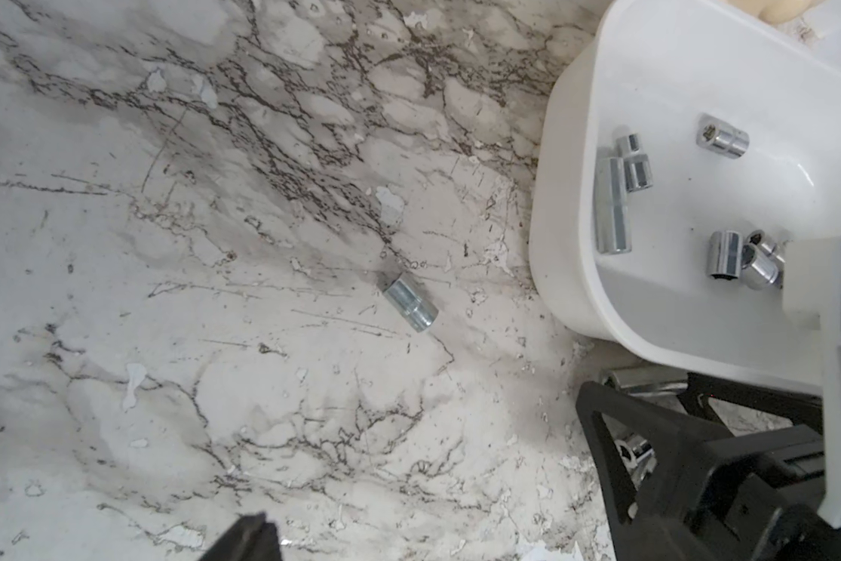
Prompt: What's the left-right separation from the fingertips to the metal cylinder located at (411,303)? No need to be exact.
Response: It comes to 2 centimeters to the left.

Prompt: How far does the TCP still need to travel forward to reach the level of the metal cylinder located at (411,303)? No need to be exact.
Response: Roughly 13 centimeters ahead of the tips.

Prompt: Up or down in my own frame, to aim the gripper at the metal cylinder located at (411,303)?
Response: The gripper should go down.

